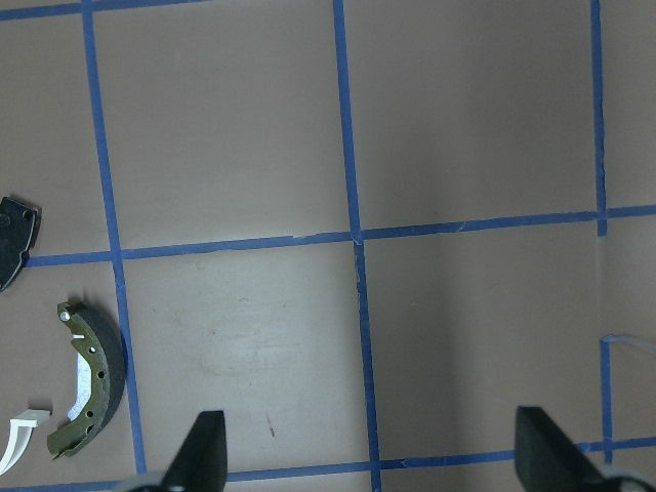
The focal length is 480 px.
The z-distance from the camera to the spot at pixel column 89, row 53 is 453 mm.
From the viewpoint of this photo, the spot at pixel column 356, row 343 is 478 mm away.
The camera sees the spot at pixel column 148, row 59 at a depth of 454 mm.
Along the camera's viewing axis, the spot at pixel column 161, row 459 is 489 mm out.
